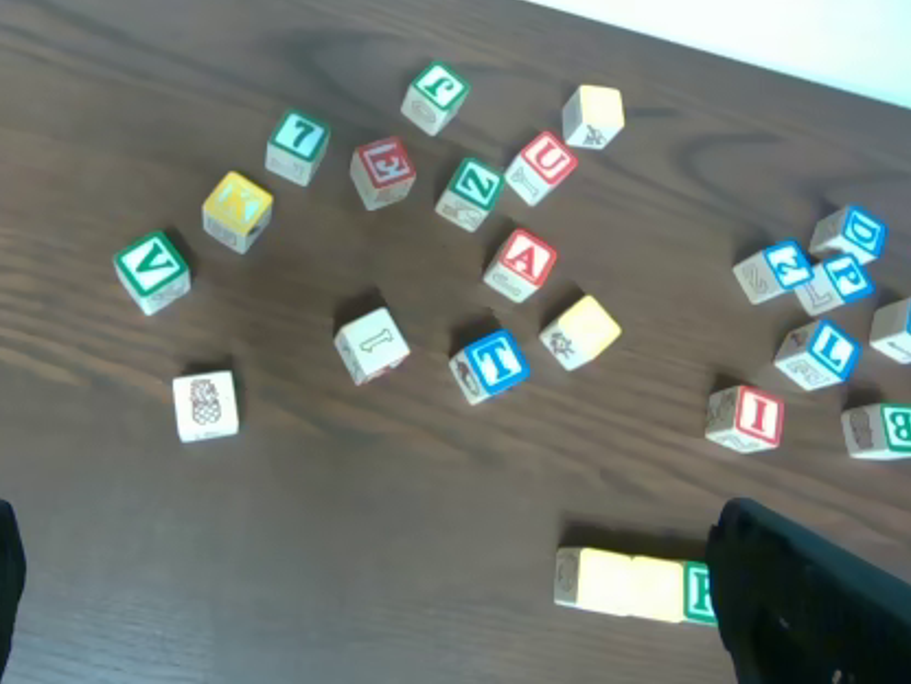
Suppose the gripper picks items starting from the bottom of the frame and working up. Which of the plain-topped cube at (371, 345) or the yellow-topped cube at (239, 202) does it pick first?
the plain-topped cube

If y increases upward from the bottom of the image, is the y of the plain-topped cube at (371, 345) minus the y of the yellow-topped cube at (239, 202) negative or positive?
negative

